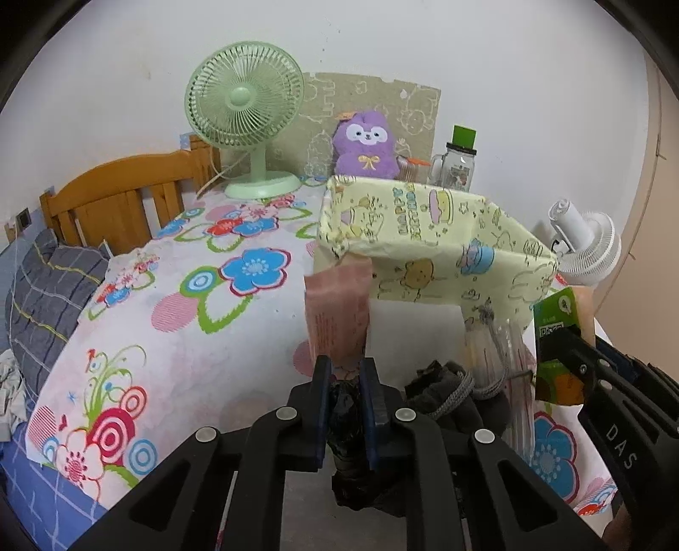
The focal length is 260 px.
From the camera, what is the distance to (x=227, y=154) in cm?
56.6

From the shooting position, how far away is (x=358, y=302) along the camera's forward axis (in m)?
0.150

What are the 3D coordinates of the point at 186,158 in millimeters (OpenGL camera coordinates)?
(-406, 359, -525)

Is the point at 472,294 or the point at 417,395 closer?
the point at 417,395

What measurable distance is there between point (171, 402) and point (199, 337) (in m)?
0.069

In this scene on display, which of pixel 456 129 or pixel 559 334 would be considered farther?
pixel 456 129

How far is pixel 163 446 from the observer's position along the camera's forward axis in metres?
0.126

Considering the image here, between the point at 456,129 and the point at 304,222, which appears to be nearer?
the point at 304,222

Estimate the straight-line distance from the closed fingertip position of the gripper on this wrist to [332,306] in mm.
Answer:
33

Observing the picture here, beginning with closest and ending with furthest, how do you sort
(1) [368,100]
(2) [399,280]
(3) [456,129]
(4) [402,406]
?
(4) [402,406], (2) [399,280], (3) [456,129], (1) [368,100]

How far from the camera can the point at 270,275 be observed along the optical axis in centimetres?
28.3

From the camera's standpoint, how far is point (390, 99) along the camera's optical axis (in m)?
0.499

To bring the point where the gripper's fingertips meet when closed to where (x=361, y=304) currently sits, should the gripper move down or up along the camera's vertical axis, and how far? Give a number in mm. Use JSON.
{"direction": "up", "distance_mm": 30}

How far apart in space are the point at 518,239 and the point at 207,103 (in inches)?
19.74

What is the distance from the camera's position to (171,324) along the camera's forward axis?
21.4 cm

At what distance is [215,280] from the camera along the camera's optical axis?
0.269 meters

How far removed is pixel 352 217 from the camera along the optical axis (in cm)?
28.4

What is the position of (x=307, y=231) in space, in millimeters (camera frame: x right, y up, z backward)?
(-50, 93, -369)

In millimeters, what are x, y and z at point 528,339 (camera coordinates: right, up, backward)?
(198, -46, -224)

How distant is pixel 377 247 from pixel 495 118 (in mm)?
708

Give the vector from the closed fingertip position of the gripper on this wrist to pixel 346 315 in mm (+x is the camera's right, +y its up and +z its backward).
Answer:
(2, 23, -22)

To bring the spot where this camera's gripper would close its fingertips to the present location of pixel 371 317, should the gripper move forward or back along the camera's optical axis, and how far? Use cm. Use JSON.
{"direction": "forward", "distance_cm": 3.2}

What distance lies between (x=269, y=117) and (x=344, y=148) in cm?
18.9

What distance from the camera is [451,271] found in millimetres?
156

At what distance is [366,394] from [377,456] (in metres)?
0.027

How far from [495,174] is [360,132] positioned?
0.428m

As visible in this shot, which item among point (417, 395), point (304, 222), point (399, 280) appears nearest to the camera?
point (417, 395)
